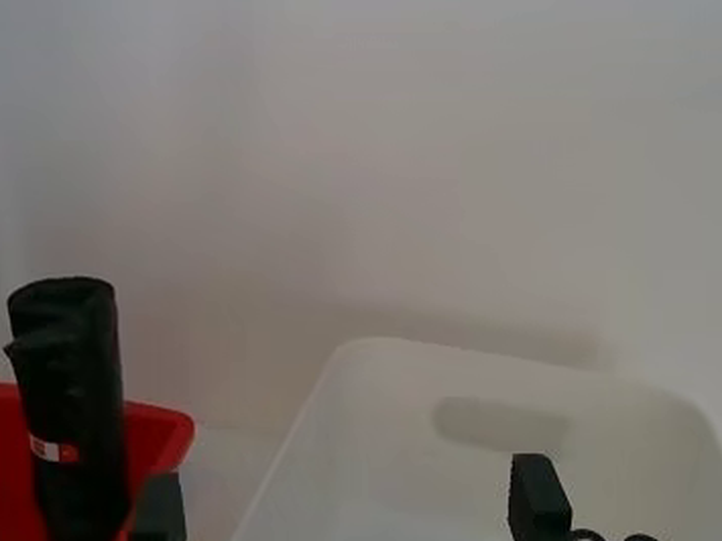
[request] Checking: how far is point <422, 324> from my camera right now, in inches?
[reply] roughly 20.3 inches
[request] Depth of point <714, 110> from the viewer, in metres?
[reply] roughly 0.442 metres
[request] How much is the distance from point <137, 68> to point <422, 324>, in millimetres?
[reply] roughly 237 millimetres
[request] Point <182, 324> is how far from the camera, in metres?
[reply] roughly 0.538 metres
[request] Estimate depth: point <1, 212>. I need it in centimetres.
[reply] roughly 52.1 centimetres
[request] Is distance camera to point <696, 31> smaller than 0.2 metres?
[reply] no
